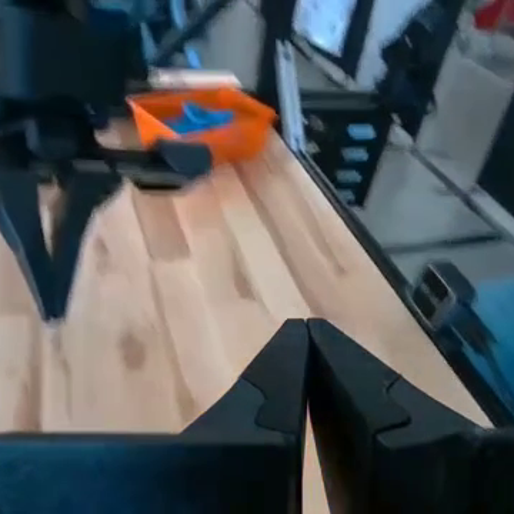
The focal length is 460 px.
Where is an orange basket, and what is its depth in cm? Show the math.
Location: (237, 140)
Edges: (139, 131), (271, 123)
Span in the image = √((271 - 139)² + (131 - 123)²) = 132 px
Physical span ≈ 16.5 cm
Depth = focal length × physical span / span in the image = 460 × 16.5 / 132 = 57.5 cm
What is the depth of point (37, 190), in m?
0.231
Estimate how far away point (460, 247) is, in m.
1.991
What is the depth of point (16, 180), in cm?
22.0
